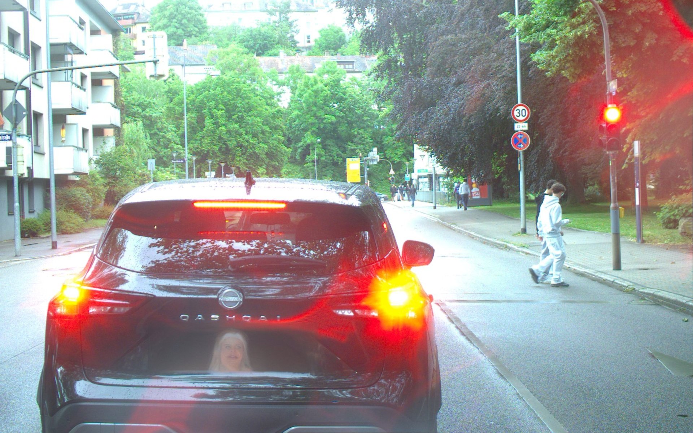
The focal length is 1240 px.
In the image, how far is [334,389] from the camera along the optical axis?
514 cm

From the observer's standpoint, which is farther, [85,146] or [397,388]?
[85,146]

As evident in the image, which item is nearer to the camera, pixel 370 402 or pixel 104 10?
pixel 370 402

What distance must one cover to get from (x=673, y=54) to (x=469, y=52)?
14207 millimetres

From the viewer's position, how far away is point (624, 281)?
2126 centimetres

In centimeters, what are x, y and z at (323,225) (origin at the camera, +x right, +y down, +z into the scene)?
(-9, 6, 529)

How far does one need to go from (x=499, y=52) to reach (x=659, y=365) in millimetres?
38375

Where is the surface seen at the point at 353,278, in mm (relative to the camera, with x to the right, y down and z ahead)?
(37, 273, 5132)

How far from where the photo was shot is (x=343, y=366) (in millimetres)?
5214

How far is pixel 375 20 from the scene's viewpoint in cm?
6414

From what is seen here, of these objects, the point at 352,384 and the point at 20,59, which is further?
the point at 20,59

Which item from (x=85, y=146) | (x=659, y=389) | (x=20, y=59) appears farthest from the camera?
(x=85, y=146)

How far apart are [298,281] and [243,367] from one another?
1.37 feet

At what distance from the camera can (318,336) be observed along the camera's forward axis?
519 centimetres

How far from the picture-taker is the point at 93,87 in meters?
57.1

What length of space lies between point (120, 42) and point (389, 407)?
6451 cm

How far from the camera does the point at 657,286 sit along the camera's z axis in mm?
19935

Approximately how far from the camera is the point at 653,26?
3228 cm

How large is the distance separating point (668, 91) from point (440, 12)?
30022 millimetres

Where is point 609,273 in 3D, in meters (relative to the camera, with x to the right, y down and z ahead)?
(4.91, 1.13, 22.87)

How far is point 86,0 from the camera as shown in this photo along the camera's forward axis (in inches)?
2160

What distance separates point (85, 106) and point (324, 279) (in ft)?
164

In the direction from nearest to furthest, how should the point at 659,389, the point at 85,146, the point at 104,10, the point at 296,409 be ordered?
the point at 296,409 < the point at 659,389 < the point at 85,146 < the point at 104,10
